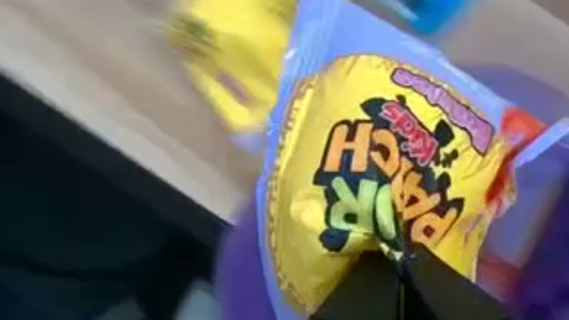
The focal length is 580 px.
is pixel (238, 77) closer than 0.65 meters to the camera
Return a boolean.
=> true
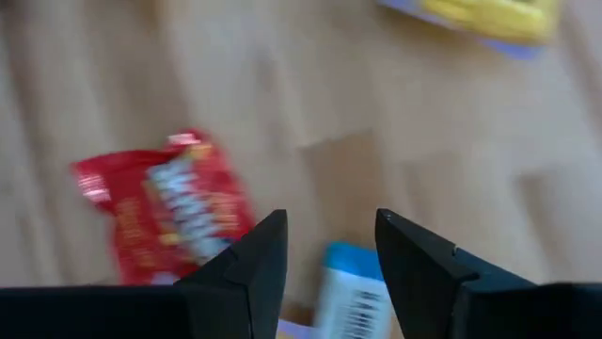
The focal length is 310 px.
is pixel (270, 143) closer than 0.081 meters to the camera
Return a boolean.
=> false
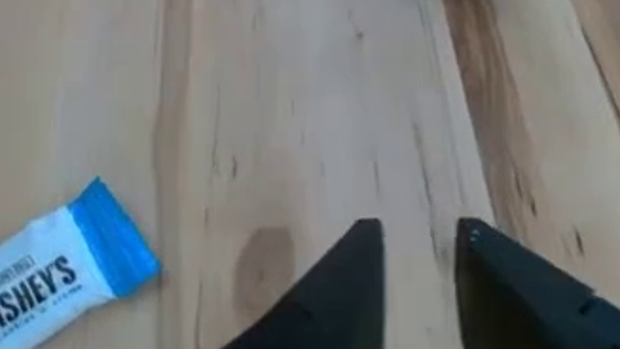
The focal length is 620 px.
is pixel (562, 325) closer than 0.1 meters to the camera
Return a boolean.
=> true
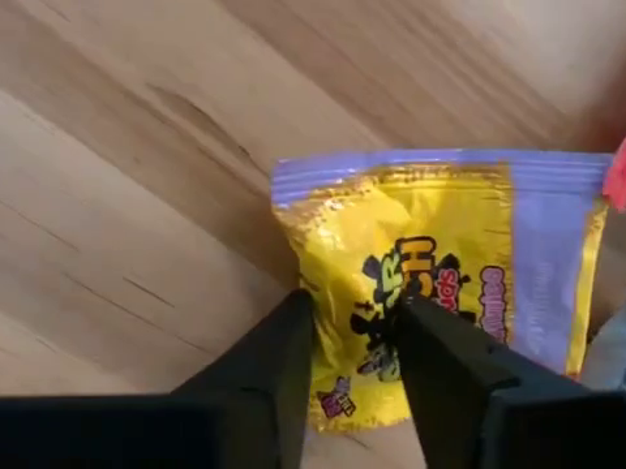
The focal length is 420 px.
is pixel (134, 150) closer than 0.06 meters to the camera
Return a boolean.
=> false
